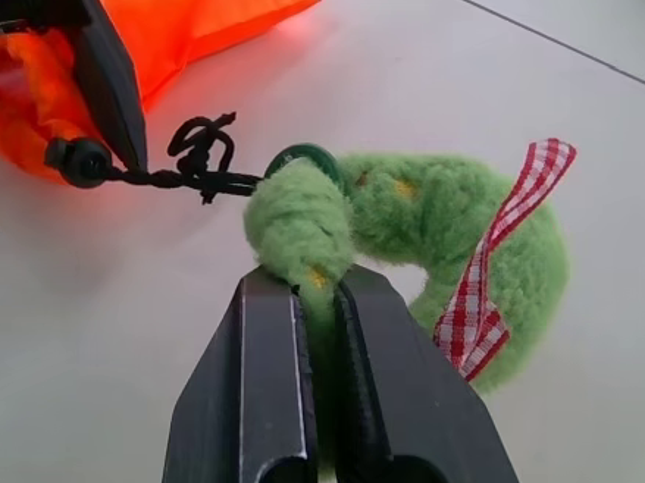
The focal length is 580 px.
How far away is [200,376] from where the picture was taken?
0.068 metres

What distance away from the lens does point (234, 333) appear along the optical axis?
0.071 m

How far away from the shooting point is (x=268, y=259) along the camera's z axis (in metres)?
0.089

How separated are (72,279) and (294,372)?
0.147m

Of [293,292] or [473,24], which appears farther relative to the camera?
[473,24]

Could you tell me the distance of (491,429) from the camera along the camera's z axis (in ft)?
0.212

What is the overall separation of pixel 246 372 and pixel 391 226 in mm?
60

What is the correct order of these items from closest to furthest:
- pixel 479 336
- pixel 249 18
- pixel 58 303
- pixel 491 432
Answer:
pixel 491 432 → pixel 479 336 → pixel 58 303 → pixel 249 18

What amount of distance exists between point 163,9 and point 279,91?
6.0 centimetres

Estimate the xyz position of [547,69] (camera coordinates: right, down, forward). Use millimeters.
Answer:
(100, -77, 270)

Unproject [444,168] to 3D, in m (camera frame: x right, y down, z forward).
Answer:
(0.024, -0.015, 0.117)

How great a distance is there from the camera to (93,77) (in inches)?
7.41

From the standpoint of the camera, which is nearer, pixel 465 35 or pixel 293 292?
pixel 293 292

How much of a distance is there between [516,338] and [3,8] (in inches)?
7.35

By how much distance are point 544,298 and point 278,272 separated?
0.056m

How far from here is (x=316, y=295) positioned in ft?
0.269

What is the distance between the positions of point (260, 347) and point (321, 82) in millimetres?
209

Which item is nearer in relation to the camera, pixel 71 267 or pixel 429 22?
pixel 71 267

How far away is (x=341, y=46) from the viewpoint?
0.907 ft

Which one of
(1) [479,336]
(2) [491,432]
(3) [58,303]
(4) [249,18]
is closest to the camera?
(2) [491,432]

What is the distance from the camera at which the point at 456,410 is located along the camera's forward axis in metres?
0.065

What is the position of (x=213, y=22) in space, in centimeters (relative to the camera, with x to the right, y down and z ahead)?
(-4.7, -9.4, 24.2)

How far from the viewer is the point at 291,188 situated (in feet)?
0.324
